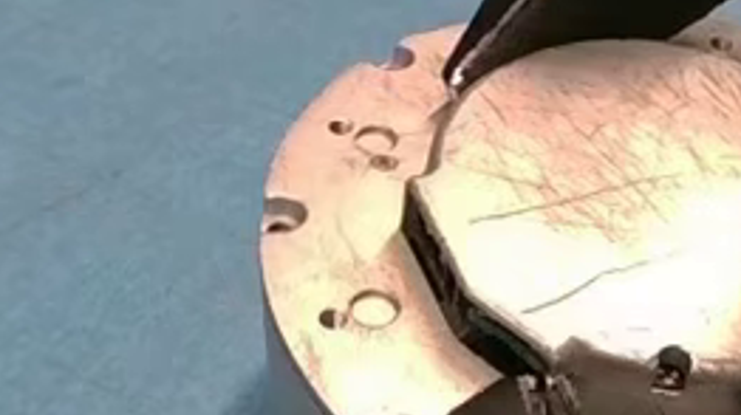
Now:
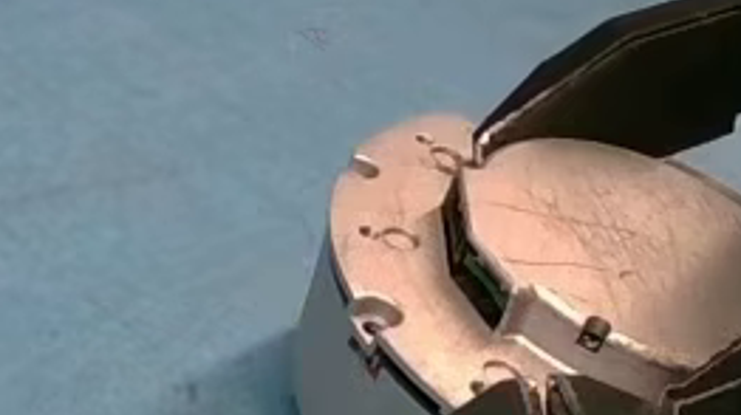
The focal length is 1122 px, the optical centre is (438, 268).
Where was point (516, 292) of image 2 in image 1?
moved
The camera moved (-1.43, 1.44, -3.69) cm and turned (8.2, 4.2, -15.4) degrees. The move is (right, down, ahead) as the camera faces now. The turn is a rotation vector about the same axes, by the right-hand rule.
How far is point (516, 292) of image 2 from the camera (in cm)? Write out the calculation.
Same point in image 1: it moved, so can't triangulate
Depth ≈ 14.6 cm
